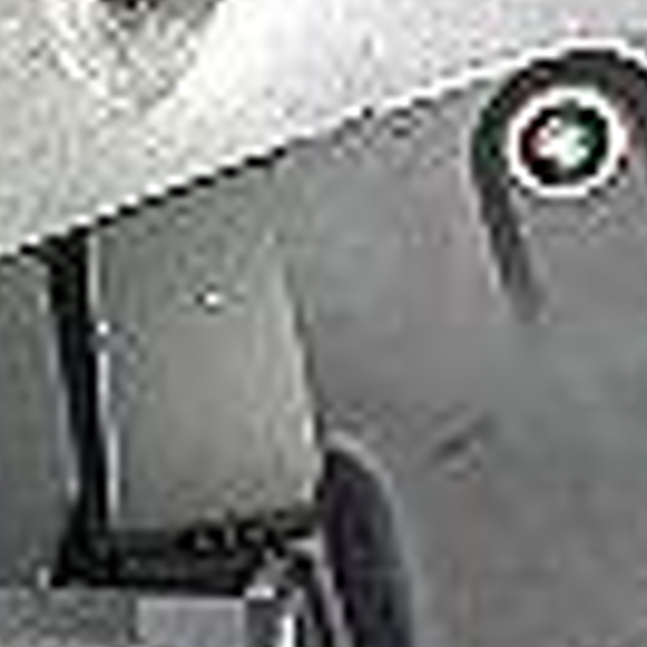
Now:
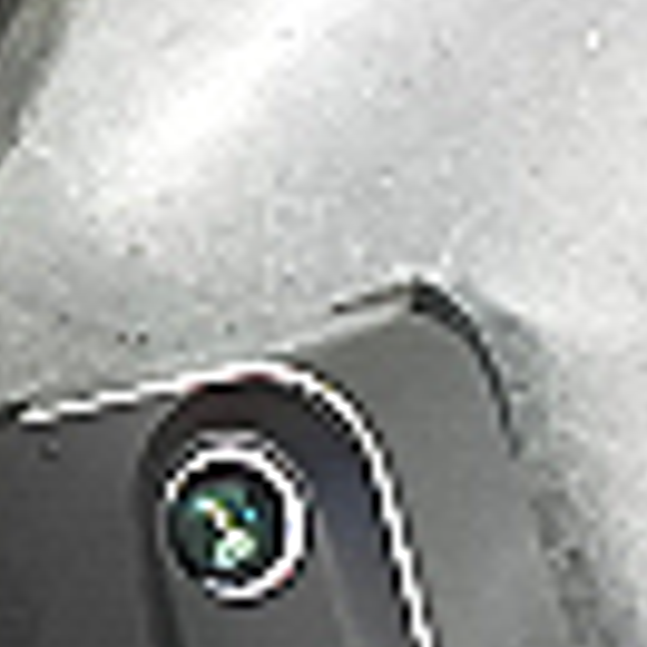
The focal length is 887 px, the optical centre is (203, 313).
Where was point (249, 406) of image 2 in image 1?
[573, 70]
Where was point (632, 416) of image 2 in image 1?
out of view
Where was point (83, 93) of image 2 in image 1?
out of view
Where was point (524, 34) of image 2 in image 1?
out of view
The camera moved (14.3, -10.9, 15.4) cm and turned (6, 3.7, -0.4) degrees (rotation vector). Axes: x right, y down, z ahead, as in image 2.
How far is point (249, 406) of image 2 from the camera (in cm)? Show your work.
In image 1: (573, 70)
Lens distortion: small
Without the rotation = (573, 70) rotated by (-6, -3.7, 0.4) degrees = (501, 174)
Shift in x = 501 − 249 = 252 px
Pixels from centre = 501 − 203 = 298 px
Depth = (focal length × move right − pixels from centre × move ahead) ÷ shift = (887 × 14.3 − 298 × 15.4) ÷ 252 = (12684.1 − 4589.2) ÷ 252 = 8094.9 ÷ 252 = 32.1 cm
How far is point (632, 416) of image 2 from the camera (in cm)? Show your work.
In image 1: out of view, so can't triangulate
Depth by eye ≈ 50.5 cm
